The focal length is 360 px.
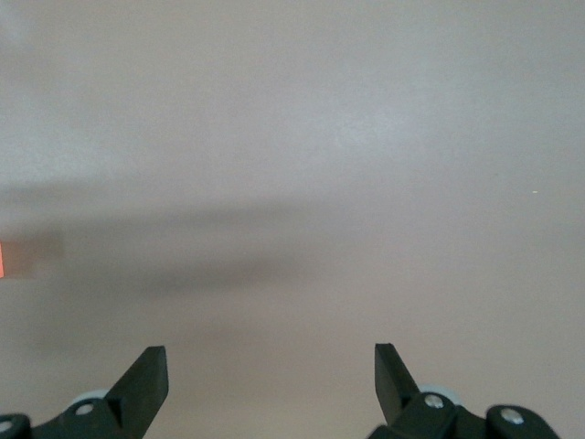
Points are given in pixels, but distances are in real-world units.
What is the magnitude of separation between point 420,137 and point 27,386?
0.805 meters

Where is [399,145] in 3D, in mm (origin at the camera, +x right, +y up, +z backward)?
(160, 114, -538)

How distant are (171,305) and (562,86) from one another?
696 millimetres

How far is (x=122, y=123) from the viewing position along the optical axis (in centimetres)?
55.2

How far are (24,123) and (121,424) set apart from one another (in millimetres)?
643

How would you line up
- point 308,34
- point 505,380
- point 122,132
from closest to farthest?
point 308,34
point 122,132
point 505,380

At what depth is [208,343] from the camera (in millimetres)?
607

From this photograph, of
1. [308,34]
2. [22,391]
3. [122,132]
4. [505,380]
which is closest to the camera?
[308,34]

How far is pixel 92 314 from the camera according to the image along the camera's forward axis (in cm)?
60.8

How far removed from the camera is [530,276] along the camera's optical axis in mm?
562

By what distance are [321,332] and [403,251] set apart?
7.53 inches

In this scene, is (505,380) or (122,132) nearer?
(122,132)

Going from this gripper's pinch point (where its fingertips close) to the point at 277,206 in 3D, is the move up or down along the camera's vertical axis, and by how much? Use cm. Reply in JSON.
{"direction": "up", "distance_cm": 8.3}

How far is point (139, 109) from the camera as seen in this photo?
547 mm

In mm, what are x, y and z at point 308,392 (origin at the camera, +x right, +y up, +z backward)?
(24, -300, -614)

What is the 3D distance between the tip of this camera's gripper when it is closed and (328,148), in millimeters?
421

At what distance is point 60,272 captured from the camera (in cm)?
59.8

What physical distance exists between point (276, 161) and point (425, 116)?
0.235 m

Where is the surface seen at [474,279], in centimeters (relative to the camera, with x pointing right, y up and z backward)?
(29.0, -9.4, -56.7)

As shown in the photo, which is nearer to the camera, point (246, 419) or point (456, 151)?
point (456, 151)

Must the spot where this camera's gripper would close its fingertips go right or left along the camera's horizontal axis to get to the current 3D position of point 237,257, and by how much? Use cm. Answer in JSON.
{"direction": "left", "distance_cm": 8.3}

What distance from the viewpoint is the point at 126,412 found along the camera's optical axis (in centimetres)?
11.5

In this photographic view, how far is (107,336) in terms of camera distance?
2.014ft

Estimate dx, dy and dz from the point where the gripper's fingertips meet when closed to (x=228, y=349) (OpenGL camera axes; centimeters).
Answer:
(-10.3, -16.2, -44.3)

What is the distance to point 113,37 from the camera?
1.743ft

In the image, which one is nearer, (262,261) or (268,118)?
(268,118)

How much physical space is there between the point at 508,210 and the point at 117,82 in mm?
638
